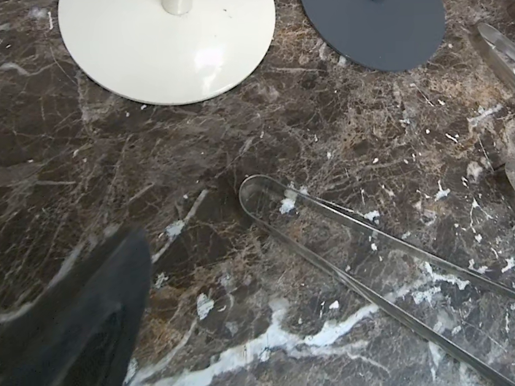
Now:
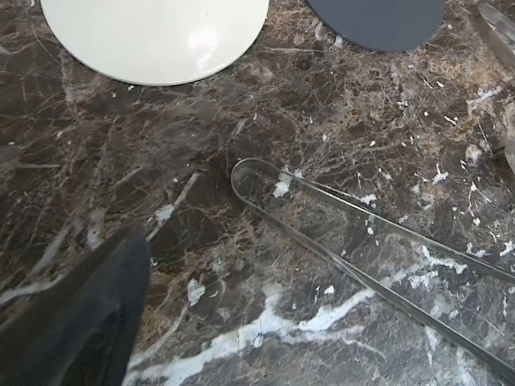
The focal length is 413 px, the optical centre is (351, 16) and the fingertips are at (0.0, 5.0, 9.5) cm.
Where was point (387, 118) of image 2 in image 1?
[390, 135]
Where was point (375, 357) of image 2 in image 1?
[379, 372]
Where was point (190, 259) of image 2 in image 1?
[200, 274]
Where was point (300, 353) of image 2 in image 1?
[305, 367]
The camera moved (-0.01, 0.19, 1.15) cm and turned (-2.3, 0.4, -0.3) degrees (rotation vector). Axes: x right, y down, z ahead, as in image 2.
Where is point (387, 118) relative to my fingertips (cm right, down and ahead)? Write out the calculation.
Same point in image 1: (390, 135)
Lens distortion: small
With the camera's turn undone = (390, 135) rotated by (2.3, -0.4, 0.3) degrees = (386, 117)
Disparity in x = 386 − 387 = -1 px, too small to triangulate
Depth by eye ≈ 29.4 cm
Right of the camera ≈ 2.6 cm
Down from the camera ≈ 6.8 cm
From the fingertips = (right, down, depth) − fingertips = (2.6, 6.8, 29.4) − (0.0, 5.0, 9.5) = (2.6, 1.8, 19.9) cm
Between the fingers? no
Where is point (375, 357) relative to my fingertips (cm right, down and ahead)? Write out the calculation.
Same point in image 1: (379, 372)
Lens distortion: small
With the camera's turn undone = (379, 372) rotated by (2.3, -0.4, 0.3) degrees = (373, 344)
Disparity in y = 344 − 357 = -13 px
Pixels from centre = 344 − 16 = 328 px
Depth = (focal length × move down − pixels from centre × move ahead) ÷ disparity = (413 × 0.19 − 328 × 1.15) ÷ (-13) = (78.47 − 377.2) ÷ (-13) = -298.73 ÷ (-13) = 23.0 cm
Right of the camera ≈ 1.4 cm
Down from the camera ≈ 17.9 cm
From the fingertips = (right, down, depth) − fingertips = (1.4, 17.9, 23.0) − (0.0, 5.0, 9.5) = (1.4, 12.9, 13.5) cm
Between the fingers? no
